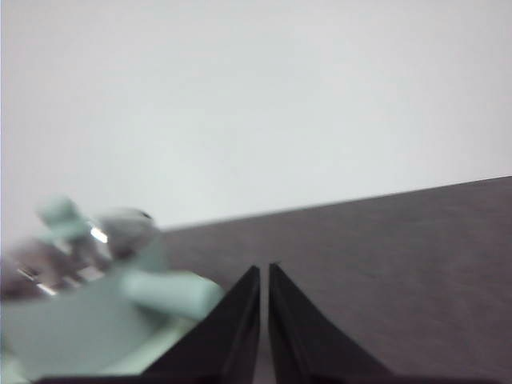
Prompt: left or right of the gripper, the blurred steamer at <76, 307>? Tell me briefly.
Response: Going by the photo, left.

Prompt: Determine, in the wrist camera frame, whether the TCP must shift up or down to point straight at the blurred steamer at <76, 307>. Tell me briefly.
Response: Go down.

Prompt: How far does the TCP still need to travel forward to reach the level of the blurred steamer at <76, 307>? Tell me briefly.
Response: Something like 5 inches.

